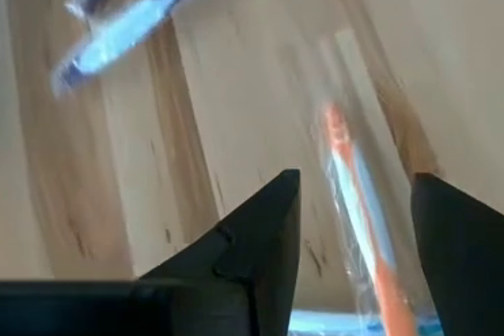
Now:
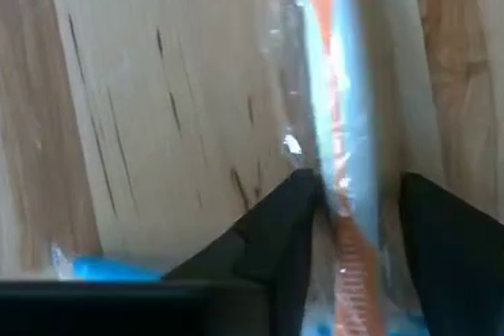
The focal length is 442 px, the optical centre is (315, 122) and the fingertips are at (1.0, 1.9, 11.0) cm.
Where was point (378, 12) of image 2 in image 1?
[374, 151]
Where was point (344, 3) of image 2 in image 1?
[355, 152]
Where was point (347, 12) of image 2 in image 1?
[357, 156]
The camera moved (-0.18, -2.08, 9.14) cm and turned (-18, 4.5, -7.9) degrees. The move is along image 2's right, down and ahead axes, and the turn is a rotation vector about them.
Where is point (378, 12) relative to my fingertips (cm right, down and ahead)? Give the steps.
Same point in image 1: (374, 151)
Lens distortion: small
With the camera's turn undone = (374, 151) rotated by (18, -4.5, 7.9) degrees = (345, 16)
Shift in x = 345 − 378 = -33 px
Pixels from centre = 345 − 315 = 30 px
Depth = (focal length × move right − pixels from centre × move ahead) / shift = (442 × (-0.18) − 30 × 9.14) / (-33) = (-79.56 − 274.2) / (-33) = -353.76 / (-33) = 10.7 cm
Right of the camera = (x − centre x) × depth / focal length = (378 − 315) × 10.7 / 442 = 1.5 cm
Down from the camera = (y − centre y) × depth / focal length = (12 − 122) × 10.7 / 442 = -2.7 cm
Offset = (right, down, depth) − fingertips = (1.5, -2.7, 10.7) − (1.0, 1.9, 11.0) = (0.5, -4.6, -0.3) cm
Would closing now pinch that exact spot? no
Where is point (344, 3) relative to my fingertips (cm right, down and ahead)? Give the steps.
Same point in image 1: (355, 152)
Lens distortion: small
With the camera's turn undone = (355, 152) rotated by (18, -4.5, 7.9) degrees = (326, 14)
Shift in x = 326 − 344 = -18 px
Pixels from centre = 326 − 315 = 11 px
Depth = (focal length × move right − pixels from centre × move ahead) / shift = (442 × (-0.18) − 11 × 9.14) / (-18) = (-79.56 − 100.54) / (-18) = -180.1 / (-18) = 10.0 cm
Right of the camera = (x − centre x) × depth / focal length = (344 − 315) × 10.0 / 442 = 0.7 cm
Down from the camera = (y − centre y) × depth / focal length = (3 − 122) × 10.0 / 442 = -2.7 cm
Offset = (right, down, depth) − fingertips = (0.7, -2.7, 10.0) − (1.0, 1.9, 11.0) = (-0.3, -4.6, -1.0) cm
Would closing now pinch that exact spot? no
